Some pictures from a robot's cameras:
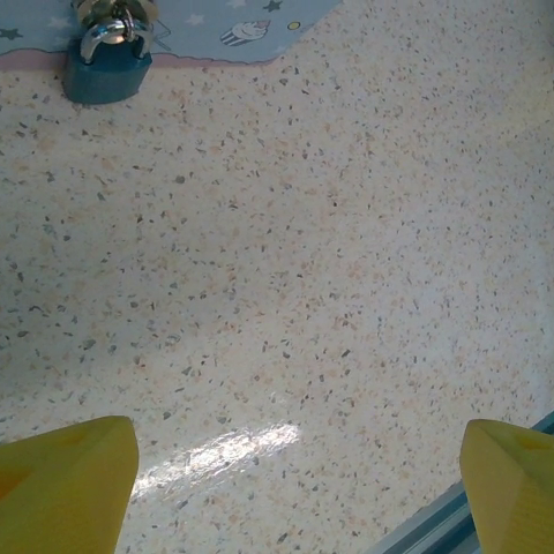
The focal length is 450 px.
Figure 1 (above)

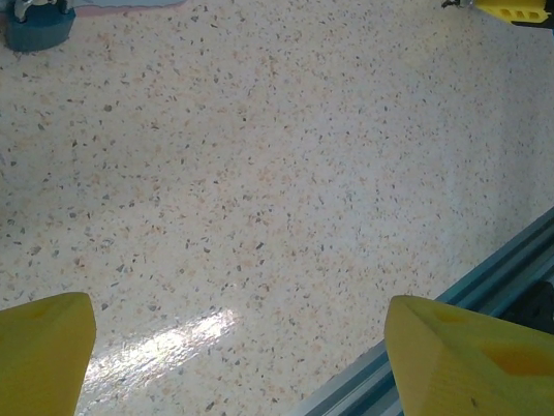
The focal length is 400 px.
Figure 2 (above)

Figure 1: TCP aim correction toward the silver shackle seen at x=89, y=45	6 cm to the left, 7 cm up
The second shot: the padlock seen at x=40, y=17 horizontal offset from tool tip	8 cm to the left
